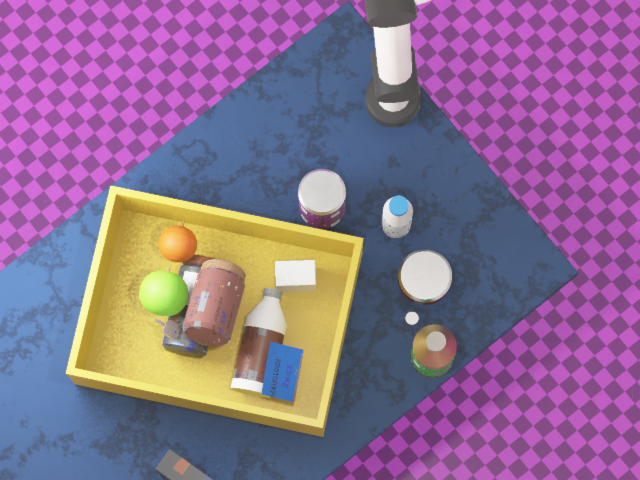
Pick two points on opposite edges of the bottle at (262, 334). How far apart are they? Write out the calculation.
Actual size ~ 17.0 cm
Edge pixels: (250, 394), (273, 289)
Apparent size = sqrt((273 - 250)**2 + (394 - 289)**2) = 107 px
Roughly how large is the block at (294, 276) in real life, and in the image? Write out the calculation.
Actual size ~ 6.1 cm
Edge pixels: (276, 277), (315, 275)
Apparent size = sqrt((315 - 276)**2 + (277 - 275)**2) = 39 px
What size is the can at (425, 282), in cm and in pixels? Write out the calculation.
Actual size ~ 8.7 cm
Edge pixels: (425, 249), (425, 304)
Apparent size = 304 - 249 = 55 px
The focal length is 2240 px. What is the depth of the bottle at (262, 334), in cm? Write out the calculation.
Distance from the camera = focal length * actual size / apparent size = 2240 * 17.0 / 107 = 355.9 cm
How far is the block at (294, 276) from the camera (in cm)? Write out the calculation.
Distance from the camera = focal length * actual size / apparent size = 2240 * 6.1 / 39 = 350.4 cm
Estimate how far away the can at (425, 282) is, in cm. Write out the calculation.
Distance from the camera = focal length * actual size / apparent size = 2240 * 8.7 / 55 = 354.3 cm
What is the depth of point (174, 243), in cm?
345.4
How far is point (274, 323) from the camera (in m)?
3.477
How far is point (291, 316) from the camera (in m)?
3.541
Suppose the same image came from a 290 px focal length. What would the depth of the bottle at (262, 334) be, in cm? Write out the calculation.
Distance from the camera = focal length * actual size / apparent size = 290 * 17.0 / 107 = 46.1 cm
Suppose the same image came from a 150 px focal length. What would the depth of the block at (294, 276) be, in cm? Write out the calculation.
Distance from the camera = focal length * actual size / apparent size = 150 * 6.1 / 39 = 23.5 cm
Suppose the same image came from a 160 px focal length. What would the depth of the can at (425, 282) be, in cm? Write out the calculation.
Distance from the camera = focal length * actual size / apparent size = 160 * 8.7 / 55 = 25.3 cm
